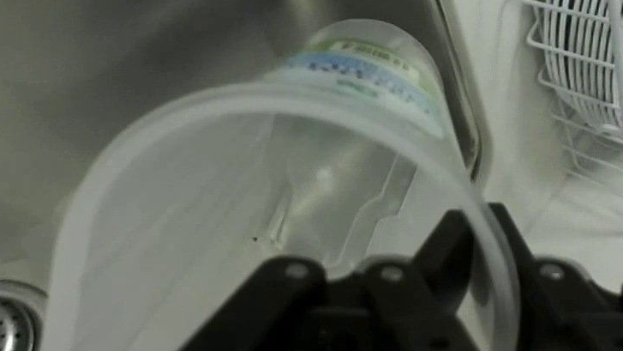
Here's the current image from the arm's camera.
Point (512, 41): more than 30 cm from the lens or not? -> Yes
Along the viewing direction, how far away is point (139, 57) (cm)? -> Point (139, 57) sits about 42.6 cm away.
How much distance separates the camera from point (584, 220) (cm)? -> Somewhere near 58.1 cm.
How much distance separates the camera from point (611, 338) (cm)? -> Close to 9.6 cm.
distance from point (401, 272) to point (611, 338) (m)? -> Straight line: 0.044 m.
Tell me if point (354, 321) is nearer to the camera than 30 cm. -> Yes
